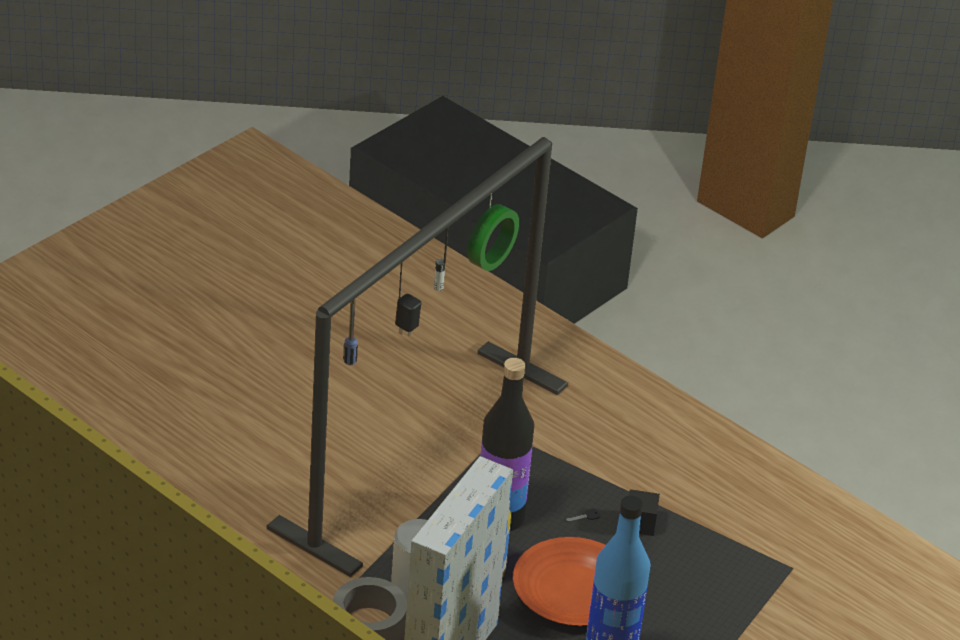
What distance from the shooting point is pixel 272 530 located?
4.019 metres

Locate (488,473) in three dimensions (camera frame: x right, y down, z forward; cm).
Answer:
(1.2, 21.2, 370.1)

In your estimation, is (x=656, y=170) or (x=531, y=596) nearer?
(x=531, y=596)

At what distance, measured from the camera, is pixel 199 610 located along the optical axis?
11.731 feet

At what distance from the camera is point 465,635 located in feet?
12.403

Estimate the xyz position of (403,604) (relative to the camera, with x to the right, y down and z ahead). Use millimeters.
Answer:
(-110, 410, 3858)

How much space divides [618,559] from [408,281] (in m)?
0.943

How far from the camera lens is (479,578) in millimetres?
3746

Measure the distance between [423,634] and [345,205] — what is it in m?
1.180

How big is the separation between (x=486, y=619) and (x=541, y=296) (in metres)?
2.004

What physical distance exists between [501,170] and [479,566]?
24.55 inches

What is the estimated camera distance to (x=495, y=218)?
13.083 feet

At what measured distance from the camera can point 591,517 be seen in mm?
4089

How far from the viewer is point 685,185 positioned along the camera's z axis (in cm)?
638.3

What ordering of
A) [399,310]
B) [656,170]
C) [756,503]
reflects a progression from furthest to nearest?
[656,170], [756,503], [399,310]

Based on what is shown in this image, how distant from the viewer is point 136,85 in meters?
6.493

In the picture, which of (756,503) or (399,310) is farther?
(756,503)

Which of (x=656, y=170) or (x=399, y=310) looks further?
(x=656, y=170)

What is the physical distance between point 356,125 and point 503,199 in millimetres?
713

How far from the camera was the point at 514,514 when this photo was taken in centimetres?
403.8

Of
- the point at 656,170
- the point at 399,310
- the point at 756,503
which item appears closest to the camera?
the point at 399,310

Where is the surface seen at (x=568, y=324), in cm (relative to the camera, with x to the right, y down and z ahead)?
(14.7, 0.7, 445.4)

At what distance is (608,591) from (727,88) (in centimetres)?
255.0
